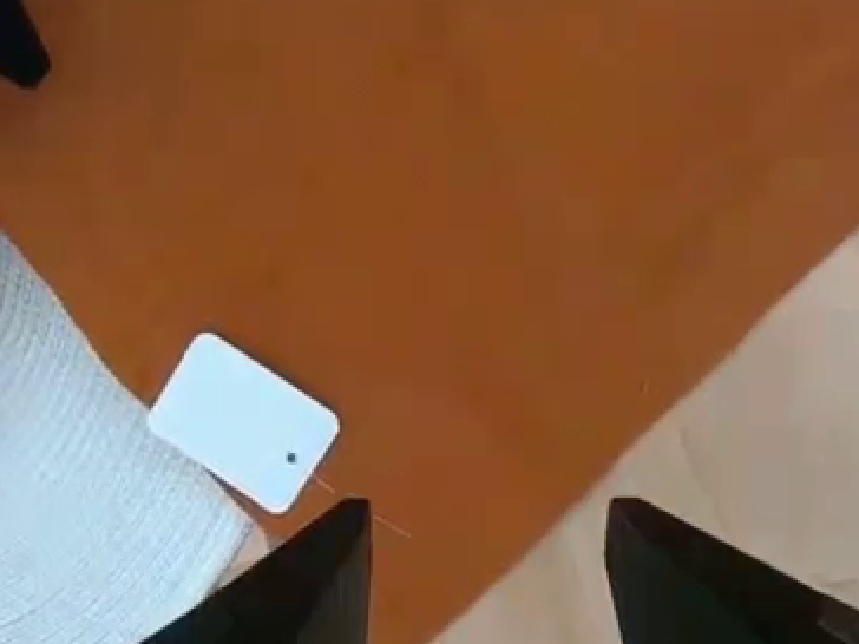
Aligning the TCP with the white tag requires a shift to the left.
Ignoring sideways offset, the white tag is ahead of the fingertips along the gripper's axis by 11.3 centimeters.
